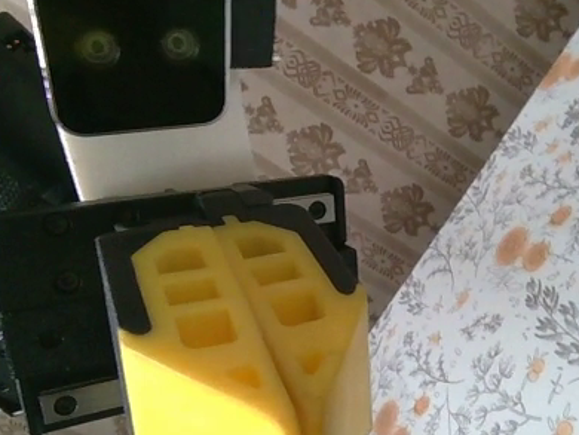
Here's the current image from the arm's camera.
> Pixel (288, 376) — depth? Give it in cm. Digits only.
10.2
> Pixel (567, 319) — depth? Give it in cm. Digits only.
39.1
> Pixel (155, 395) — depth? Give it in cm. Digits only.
10.4
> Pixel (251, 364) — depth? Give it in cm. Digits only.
10.2
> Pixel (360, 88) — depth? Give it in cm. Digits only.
68.2
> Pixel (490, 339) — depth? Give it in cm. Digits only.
45.9
